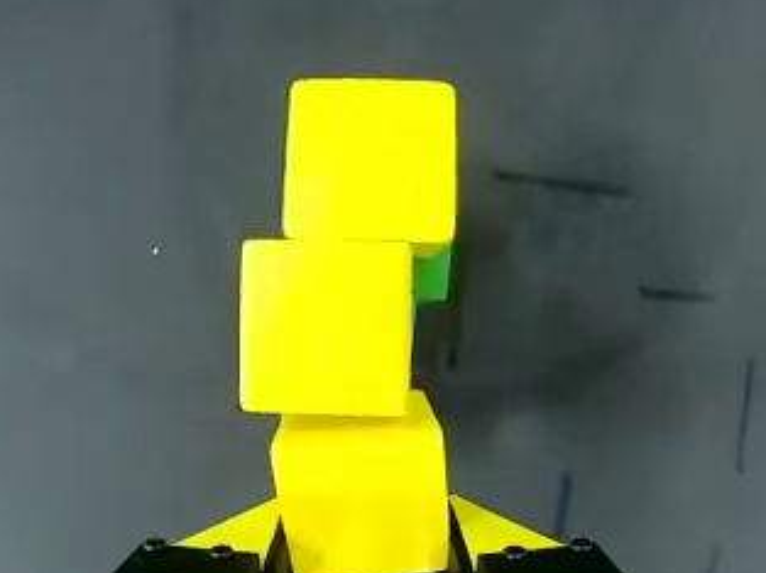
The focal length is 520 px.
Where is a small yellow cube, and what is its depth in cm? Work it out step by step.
Location: (326, 307)
Edge pixels: (326, 243), (326, 415)
Apparent size = 415 - 243 = 172 px
Physical size: about 3.0 cm
Distance from the camera = focal length * physical size / apparent size = 520 * 3.0 / 172 = 9.1 cm
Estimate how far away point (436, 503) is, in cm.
8.7
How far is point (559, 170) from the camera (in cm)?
17.7
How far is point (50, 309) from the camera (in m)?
0.176
